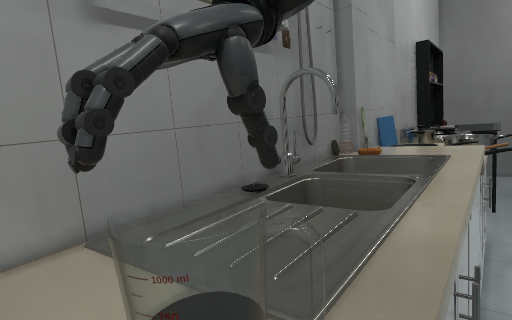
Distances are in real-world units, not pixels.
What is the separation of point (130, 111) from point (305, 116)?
31.89 inches

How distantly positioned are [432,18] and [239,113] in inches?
179.27

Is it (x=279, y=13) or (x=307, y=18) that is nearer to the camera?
(x=279, y=13)

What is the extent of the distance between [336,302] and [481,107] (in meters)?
4.807

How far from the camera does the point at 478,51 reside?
4.060 metres

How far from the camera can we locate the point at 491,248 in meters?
2.180

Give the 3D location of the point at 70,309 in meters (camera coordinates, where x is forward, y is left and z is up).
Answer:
(0.393, 0.231, -0.186)

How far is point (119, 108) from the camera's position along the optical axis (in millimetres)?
179

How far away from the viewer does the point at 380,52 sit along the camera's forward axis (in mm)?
2187

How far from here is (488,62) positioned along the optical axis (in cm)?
401.6

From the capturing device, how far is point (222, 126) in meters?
0.940

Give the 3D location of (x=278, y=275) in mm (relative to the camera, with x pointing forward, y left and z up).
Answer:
(430, -31, -157)

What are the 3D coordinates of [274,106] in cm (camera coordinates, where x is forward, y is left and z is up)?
(115.8, -6.8, 19.6)

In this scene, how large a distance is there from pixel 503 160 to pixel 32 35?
198.18 inches

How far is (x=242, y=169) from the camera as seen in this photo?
3.334 ft

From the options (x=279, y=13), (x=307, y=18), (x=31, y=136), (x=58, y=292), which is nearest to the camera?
(x=279, y=13)

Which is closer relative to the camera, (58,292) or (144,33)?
(144,33)

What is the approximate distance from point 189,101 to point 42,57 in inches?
13.48

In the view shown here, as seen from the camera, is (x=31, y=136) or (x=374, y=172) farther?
(x=374, y=172)

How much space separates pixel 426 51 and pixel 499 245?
1812 mm

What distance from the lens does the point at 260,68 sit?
1088 millimetres

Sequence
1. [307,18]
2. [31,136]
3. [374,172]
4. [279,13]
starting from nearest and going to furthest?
[279,13], [31,136], [307,18], [374,172]

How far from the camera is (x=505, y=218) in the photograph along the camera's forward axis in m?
2.693
